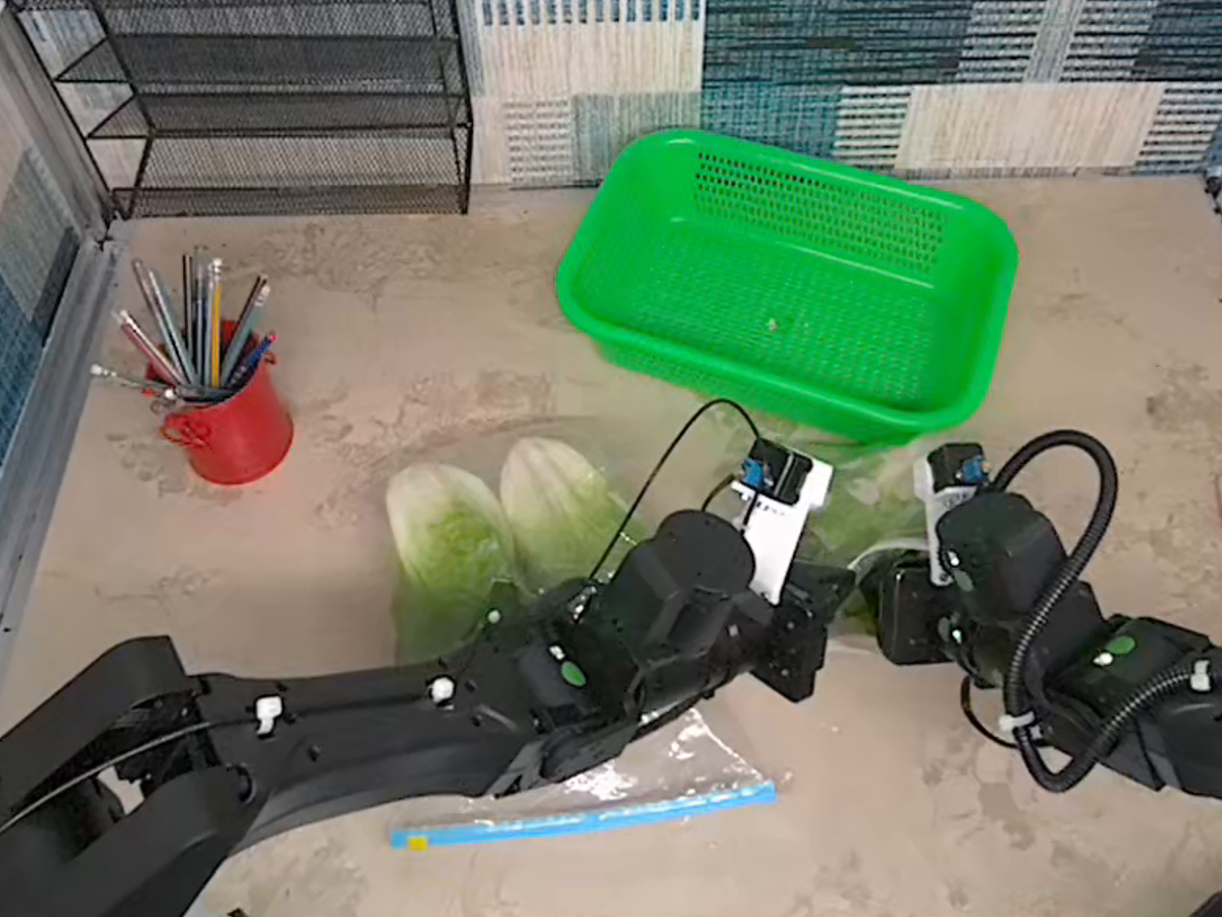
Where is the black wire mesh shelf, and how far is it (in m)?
(223, 38), 1.114 m
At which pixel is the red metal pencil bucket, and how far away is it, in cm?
(235, 441), 103.9 cm
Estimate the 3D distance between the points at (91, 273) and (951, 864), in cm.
97.2
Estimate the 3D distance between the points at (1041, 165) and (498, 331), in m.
0.60
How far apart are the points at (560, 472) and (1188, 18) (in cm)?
73.0
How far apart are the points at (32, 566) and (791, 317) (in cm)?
69.3
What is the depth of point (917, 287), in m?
1.14
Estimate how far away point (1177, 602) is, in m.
0.94
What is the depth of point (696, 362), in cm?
96.9
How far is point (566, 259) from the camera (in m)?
1.06
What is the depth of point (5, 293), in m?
1.10
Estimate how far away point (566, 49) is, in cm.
113.5
